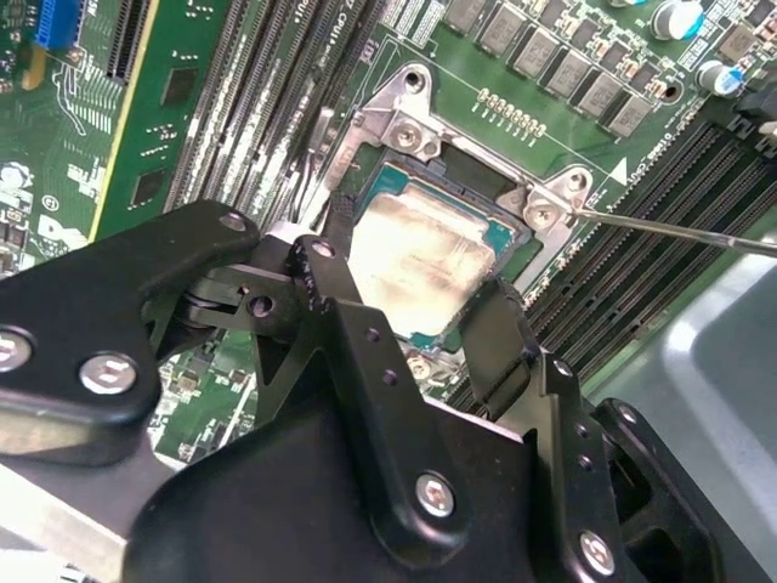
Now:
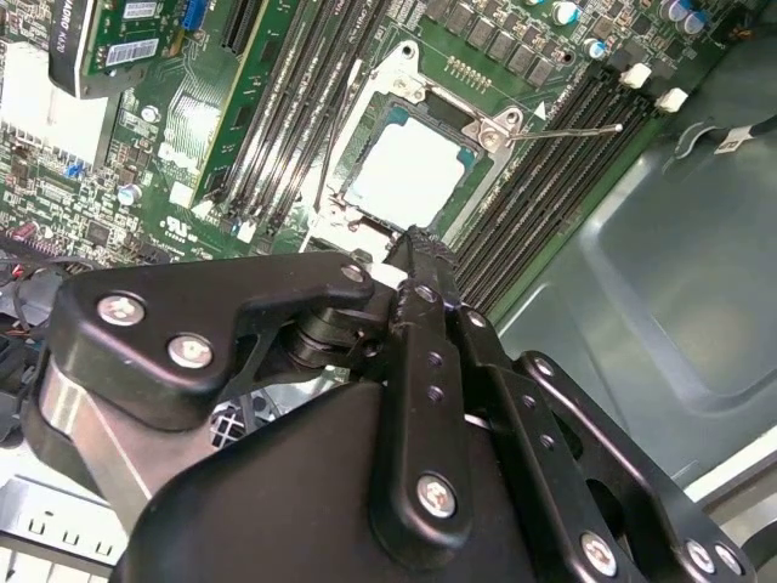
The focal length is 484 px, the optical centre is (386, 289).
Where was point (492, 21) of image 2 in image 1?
[553, 33]
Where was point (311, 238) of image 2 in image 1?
hidden
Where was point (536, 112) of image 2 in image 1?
[612, 173]
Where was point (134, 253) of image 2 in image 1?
hidden
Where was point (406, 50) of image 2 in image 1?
[410, 79]
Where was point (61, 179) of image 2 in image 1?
out of view
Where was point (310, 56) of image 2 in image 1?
[256, 88]
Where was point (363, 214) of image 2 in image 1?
hidden
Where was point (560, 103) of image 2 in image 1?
[651, 161]
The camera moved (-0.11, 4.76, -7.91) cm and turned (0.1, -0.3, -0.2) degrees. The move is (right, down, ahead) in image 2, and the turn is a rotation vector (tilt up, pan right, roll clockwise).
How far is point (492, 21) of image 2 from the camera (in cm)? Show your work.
In image 1: (553, 33)
Lens distortion: small
With the camera's turn undone = (553, 33) rotated by (-0.1, 0.3, 0.2) degrees = (557, 34)
Shift in x = 557 - 492 = 65 px
Pixels from centre = 557 - 386 = 171 px
Depth = (focal length × move right - pixels from centre × move ahead) / shift = (484 × (-0.11) - 171 × (-7.91)) / 65 = (-53.24 - (-1352.61)) / 65 = 1299.37 / 65 = 20.0 cm
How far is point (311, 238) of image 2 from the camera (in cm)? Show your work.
In image 1: hidden, so can't triangulate
Depth ≈ 25.8 cm
